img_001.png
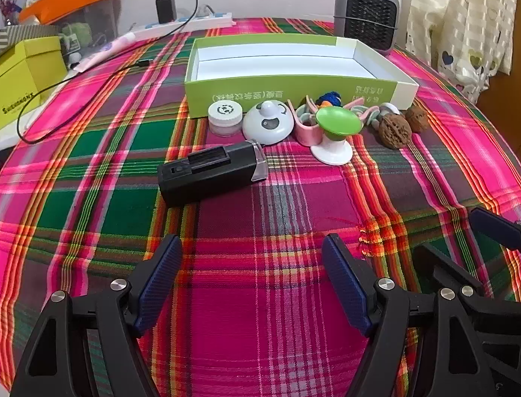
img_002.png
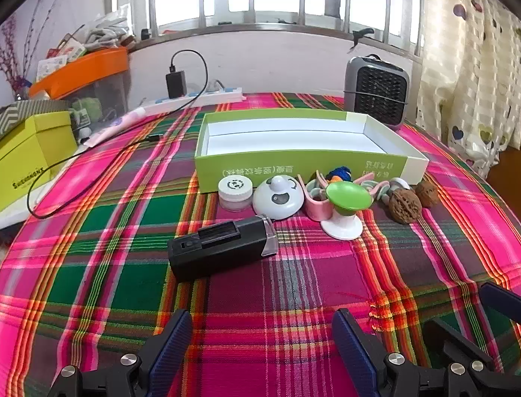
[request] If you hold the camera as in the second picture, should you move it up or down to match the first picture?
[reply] down
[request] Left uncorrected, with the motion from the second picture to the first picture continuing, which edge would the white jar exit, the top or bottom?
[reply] top
